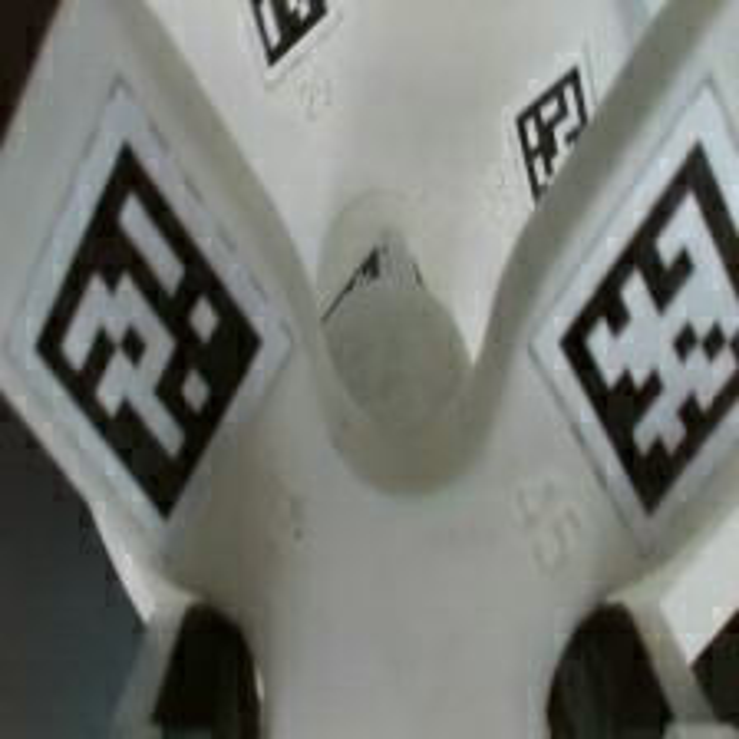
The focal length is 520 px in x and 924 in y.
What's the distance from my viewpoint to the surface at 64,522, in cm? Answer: About 19.1 cm.
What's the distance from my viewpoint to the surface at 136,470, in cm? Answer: About 6.3 cm.
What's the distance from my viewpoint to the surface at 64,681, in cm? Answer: About 20.5 cm.
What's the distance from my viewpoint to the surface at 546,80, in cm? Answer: About 16.3 cm.
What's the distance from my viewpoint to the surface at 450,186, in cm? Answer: About 16.8 cm.
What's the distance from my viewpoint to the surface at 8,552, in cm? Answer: About 19.2 cm.
